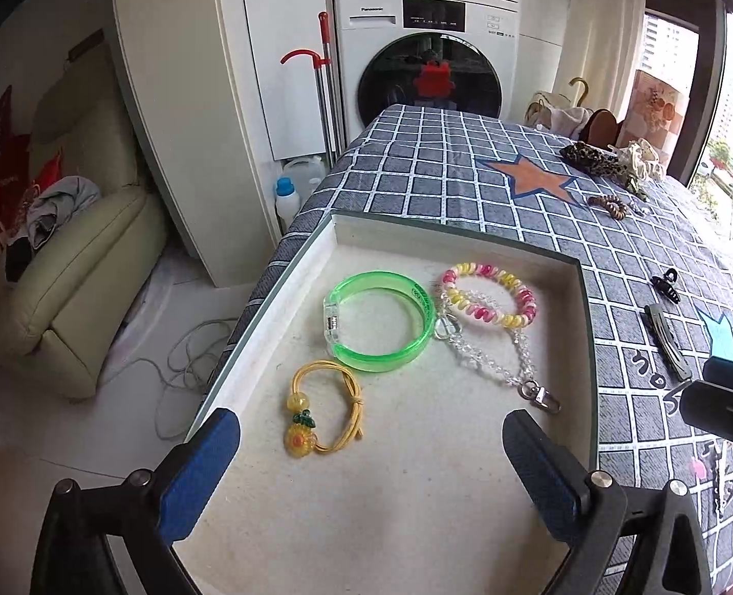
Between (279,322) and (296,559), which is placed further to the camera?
(279,322)

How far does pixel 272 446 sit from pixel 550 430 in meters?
0.17

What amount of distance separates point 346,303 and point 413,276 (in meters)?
0.06

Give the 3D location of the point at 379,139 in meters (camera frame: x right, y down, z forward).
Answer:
(0.020, -0.247, 0.449)

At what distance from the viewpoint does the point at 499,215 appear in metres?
0.30

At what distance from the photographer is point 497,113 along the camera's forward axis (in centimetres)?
90.4

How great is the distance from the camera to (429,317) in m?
0.20

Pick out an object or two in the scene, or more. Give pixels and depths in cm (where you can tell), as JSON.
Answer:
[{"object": "washing machine", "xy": [428, 73], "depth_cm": 79.9}, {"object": "metal clasp", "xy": [531, 390], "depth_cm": 17.2}, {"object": "green bangle", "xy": [382, 363]}, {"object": "sunflower charm", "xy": [300, 439], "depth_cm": 15.8}, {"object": "shallow white tray", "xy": [449, 233], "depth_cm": 23.8}, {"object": "sofa", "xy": [60, 278]}]

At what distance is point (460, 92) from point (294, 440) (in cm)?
107.9

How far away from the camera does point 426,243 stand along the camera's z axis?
24.8 cm

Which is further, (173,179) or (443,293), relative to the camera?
(173,179)

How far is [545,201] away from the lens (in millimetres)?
324

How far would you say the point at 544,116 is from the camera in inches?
31.18

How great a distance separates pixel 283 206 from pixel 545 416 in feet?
3.21

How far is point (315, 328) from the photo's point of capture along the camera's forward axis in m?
0.22

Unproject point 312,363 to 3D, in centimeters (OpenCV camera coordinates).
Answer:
(-3.2, 3.9, 18.3)

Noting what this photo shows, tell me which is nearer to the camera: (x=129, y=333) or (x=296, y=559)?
(x=296, y=559)

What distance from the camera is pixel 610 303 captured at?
0.721 ft
